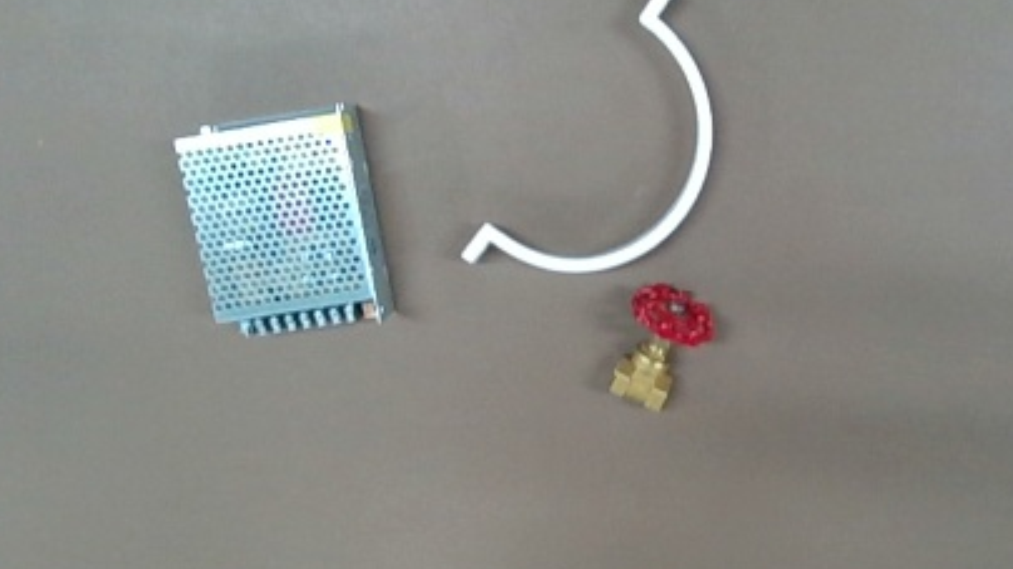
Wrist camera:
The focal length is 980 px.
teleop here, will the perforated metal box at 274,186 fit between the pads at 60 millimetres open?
No.
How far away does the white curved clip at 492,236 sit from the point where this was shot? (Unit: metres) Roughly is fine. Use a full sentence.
The distance from the camera to the white curved clip at 492,236 is 0.58 metres.
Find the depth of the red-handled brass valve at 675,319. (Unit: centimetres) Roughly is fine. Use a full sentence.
From where the picture was taken, the red-handled brass valve at 675,319 is about 57 centimetres away.
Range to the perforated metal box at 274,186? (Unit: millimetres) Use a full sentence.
The estimated depth of the perforated metal box at 274,186 from the camera is 561 millimetres.
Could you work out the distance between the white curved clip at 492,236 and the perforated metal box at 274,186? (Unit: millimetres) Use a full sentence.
distance from the white curved clip at 492,236 to the perforated metal box at 274,186 is roughly 129 millimetres
